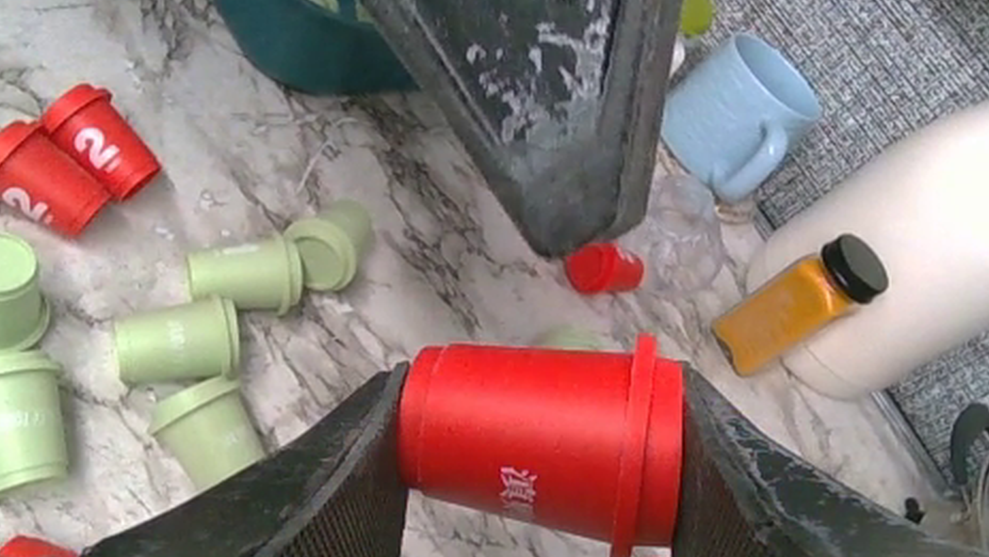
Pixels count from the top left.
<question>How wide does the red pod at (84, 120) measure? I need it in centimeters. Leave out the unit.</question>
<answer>2.5</answer>
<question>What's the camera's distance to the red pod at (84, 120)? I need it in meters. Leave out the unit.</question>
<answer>0.336</answer>
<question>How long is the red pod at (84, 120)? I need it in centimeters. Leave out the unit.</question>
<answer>4.6</answer>
